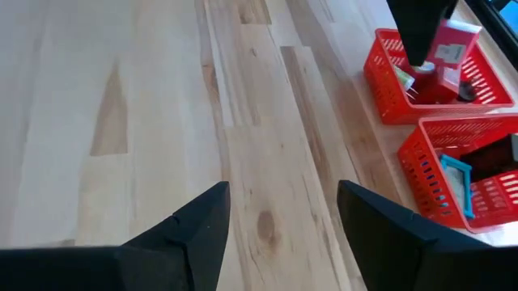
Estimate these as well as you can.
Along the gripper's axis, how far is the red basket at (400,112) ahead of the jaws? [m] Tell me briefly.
Around 0.184 meters forward.

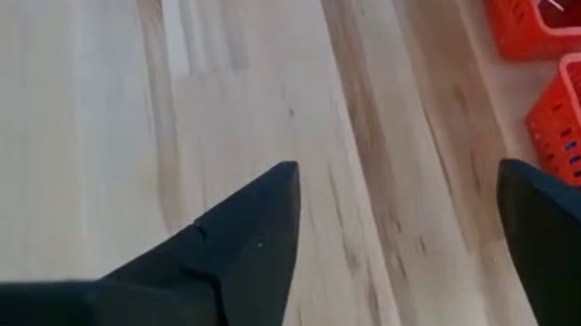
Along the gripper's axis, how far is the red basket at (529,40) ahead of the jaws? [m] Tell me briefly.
Around 0.163 meters forward.

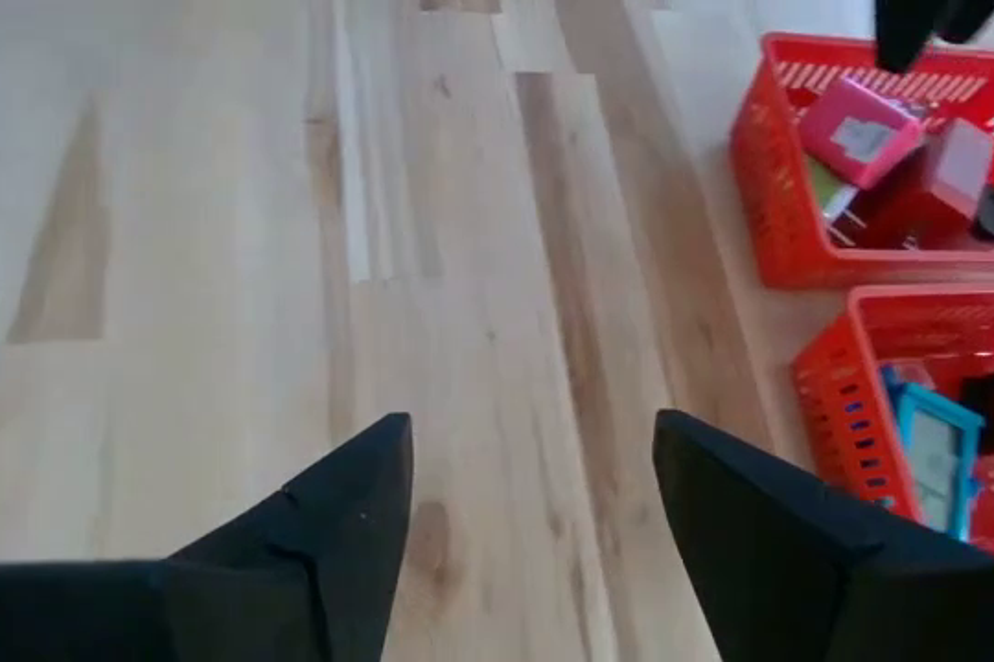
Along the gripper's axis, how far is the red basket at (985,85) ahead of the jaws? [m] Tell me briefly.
Around 0.229 meters forward.

